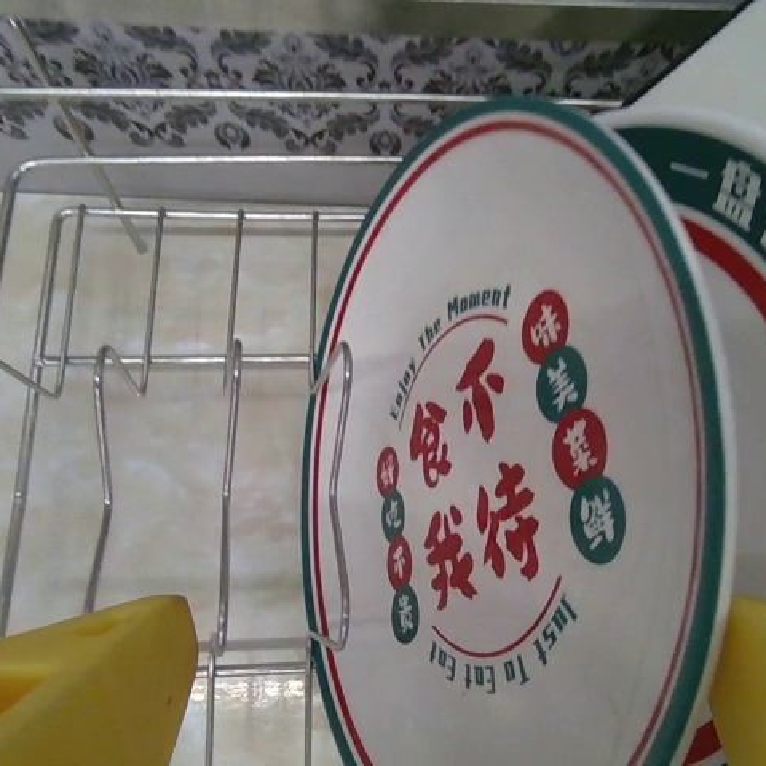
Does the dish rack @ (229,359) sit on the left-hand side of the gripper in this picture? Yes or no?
Yes
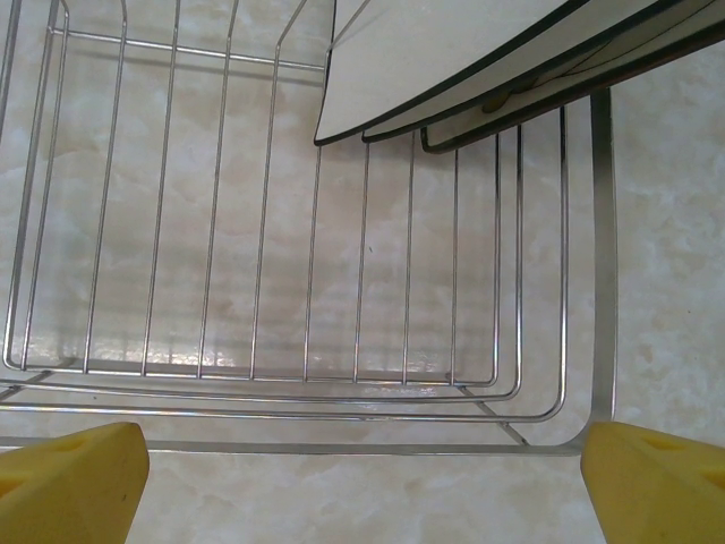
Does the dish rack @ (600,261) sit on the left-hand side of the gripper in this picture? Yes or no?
No
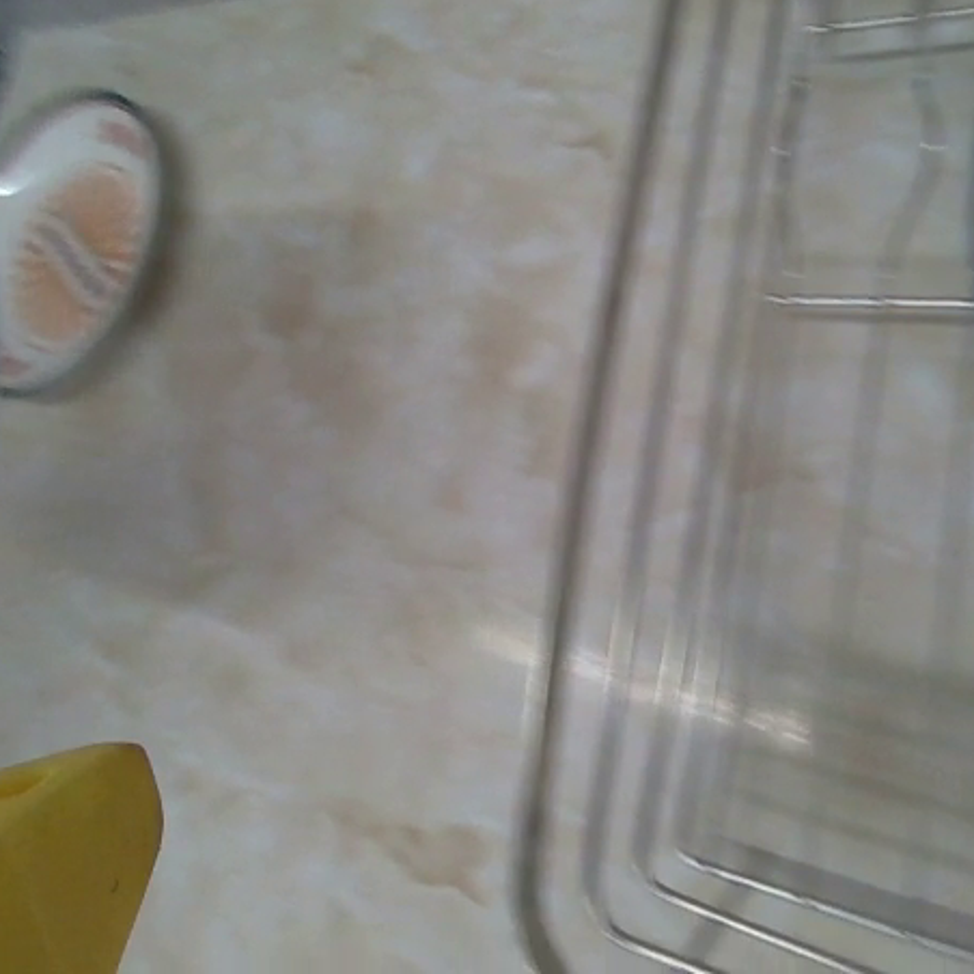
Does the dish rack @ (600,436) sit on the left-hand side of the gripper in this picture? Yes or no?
No
